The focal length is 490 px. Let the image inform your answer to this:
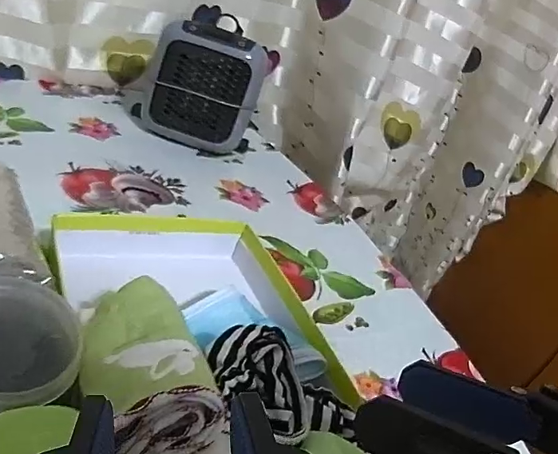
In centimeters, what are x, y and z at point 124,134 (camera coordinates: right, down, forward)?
(-16.4, -10.2, 50.9)

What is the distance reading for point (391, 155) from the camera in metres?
0.79

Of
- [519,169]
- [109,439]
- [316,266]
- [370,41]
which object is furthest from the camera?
[519,169]

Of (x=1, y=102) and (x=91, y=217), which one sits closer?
(x=91, y=217)

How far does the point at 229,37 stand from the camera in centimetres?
48.8

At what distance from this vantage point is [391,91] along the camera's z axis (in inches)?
28.32

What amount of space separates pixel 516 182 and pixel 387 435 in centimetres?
92.9

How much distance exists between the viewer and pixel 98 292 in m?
0.29

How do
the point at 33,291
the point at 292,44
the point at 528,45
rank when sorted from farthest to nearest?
the point at 528,45
the point at 292,44
the point at 33,291

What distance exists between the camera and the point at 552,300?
0.91 meters

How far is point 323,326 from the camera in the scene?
36.8 centimetres

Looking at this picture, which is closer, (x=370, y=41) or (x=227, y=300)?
(x=227, y=300)

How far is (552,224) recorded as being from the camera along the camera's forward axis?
92.4 cm

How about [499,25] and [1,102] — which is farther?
[499,25]

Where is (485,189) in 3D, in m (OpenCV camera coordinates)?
(0.408, -0.081, 0.906)

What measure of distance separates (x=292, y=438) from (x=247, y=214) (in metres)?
0.27

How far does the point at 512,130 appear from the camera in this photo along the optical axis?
0.84 meters

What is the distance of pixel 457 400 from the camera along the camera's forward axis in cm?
17.3

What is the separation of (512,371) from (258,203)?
800 millimetres

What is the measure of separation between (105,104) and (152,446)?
482mm

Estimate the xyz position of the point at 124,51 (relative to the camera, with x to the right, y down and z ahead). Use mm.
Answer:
(-185, -226, 575)

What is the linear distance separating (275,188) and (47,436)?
40.8cm

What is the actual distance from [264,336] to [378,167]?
579 millimetres
